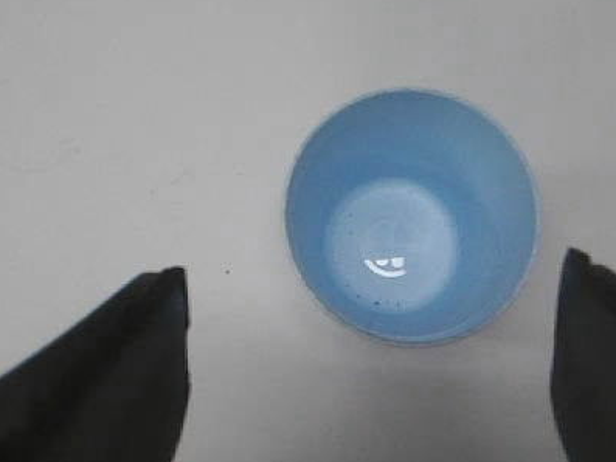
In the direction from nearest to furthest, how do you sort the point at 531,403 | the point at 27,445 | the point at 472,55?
1. the point at 27,445
2. the point at 531,403
3. the point at 472,55

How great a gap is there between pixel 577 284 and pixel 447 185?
179 millimetres

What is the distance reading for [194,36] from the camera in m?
0.31

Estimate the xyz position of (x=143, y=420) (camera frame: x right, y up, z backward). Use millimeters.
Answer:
(-21, -24, -103)

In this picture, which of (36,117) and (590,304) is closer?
(590,304)

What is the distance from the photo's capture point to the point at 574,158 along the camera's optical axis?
0.30 metres

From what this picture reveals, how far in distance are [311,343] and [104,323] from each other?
0.20m

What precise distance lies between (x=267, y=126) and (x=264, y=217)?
37 millimetres

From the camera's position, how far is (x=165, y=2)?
1.037 feet

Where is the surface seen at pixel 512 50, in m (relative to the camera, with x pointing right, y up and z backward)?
(0.087, 0.076, -0.311)

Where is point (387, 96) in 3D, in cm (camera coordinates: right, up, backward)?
(2.4, 4.1, -22.8)

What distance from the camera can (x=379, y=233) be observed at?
301 mm

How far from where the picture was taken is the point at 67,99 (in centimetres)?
31.1

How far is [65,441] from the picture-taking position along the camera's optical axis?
0.08m

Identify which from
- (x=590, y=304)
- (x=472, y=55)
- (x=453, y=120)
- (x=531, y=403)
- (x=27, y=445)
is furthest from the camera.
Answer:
(x=472, y=55)

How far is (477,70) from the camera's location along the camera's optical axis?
31.0 centimetres

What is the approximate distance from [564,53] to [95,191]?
7.87 inches

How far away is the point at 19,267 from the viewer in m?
0.30

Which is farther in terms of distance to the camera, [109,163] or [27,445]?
[109,163]

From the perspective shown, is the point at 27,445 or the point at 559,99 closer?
the point at 27,445

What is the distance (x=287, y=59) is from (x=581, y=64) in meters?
0.12

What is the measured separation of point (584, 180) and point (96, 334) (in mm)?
250

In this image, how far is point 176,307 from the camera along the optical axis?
0.11 m
